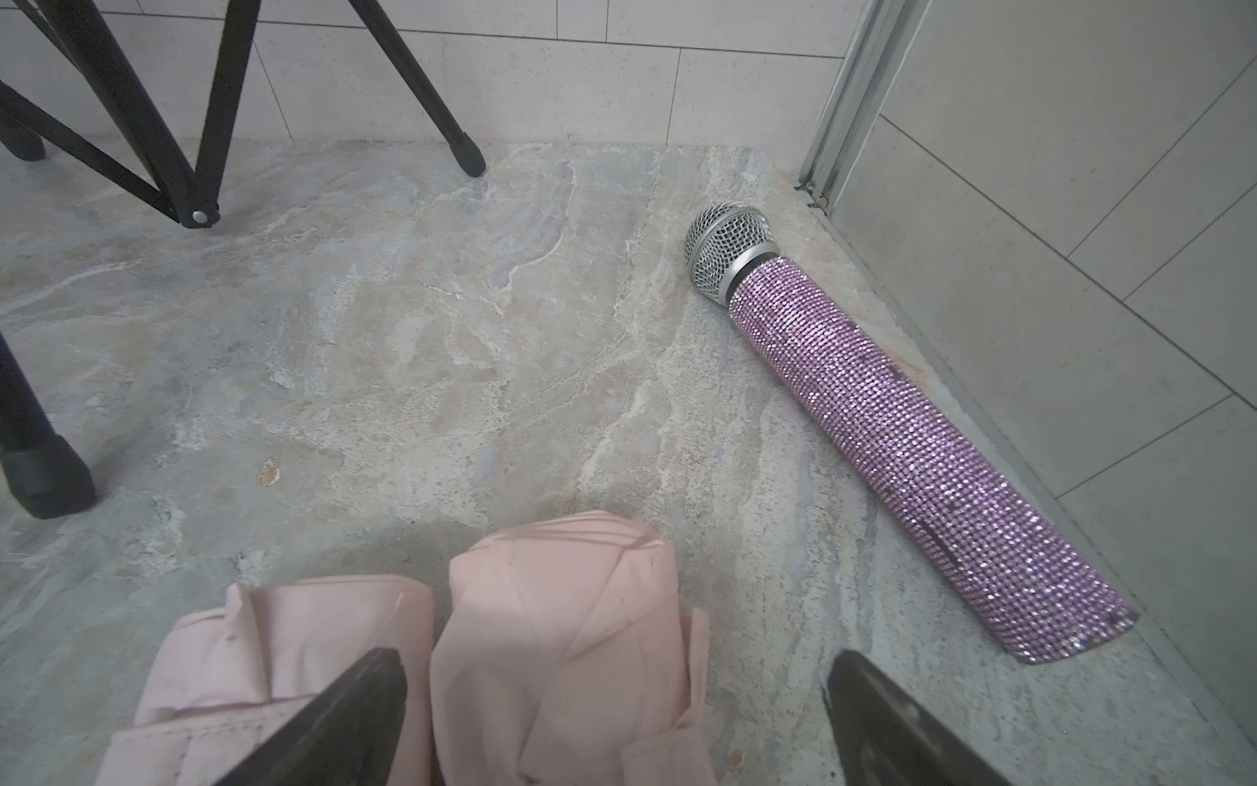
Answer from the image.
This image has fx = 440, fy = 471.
Given the pink umbrellas and the glittery purple microphone, return the one farther from the camera. Answer in JSON. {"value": "glittery purple microphone"}
How wide does the glittery purple microphone measure, in millimetres? A rough figure will do. Answer in JSON. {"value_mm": 40}
